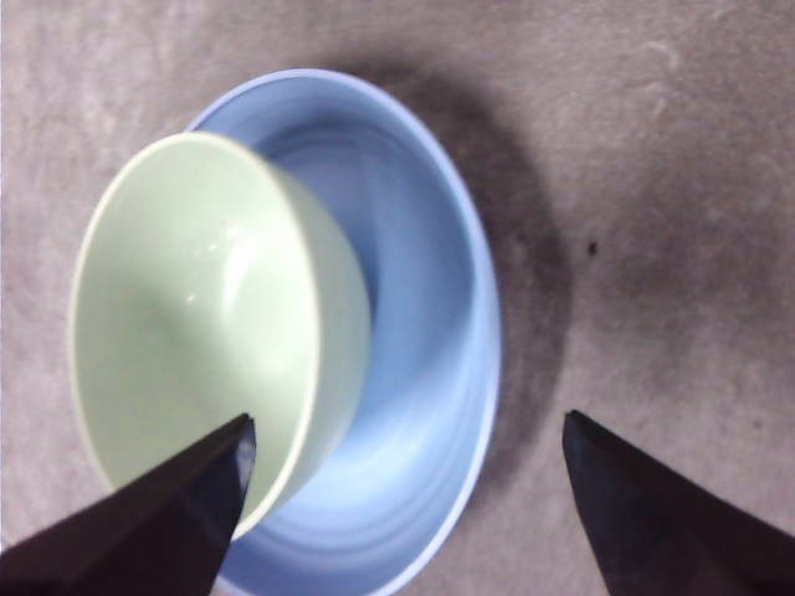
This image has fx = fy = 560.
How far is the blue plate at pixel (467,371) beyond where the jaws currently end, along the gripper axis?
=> ~0.060 m.
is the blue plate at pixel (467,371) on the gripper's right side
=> Yes.
